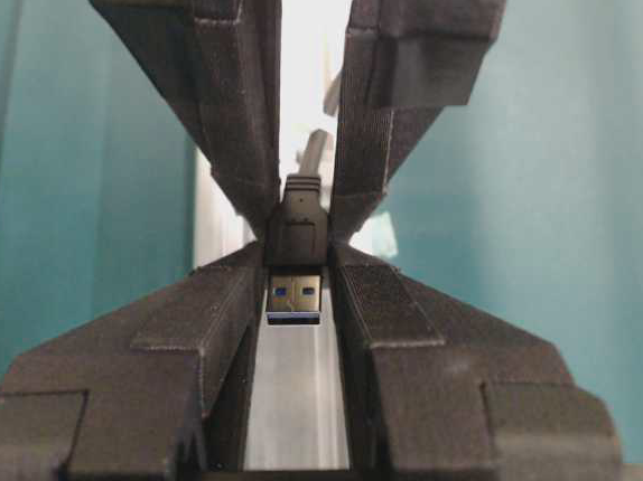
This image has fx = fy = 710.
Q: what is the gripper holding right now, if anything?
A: a usb cable's plug
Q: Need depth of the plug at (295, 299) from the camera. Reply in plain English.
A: The plug at (295, 299) sits about 0.161 m away.
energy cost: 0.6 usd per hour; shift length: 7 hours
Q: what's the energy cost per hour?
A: 0.6 usd per hour
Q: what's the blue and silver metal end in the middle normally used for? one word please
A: connecting
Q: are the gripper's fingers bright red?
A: no, they're dark grey or black.
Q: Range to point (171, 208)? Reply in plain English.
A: Approximately 0.273 m.
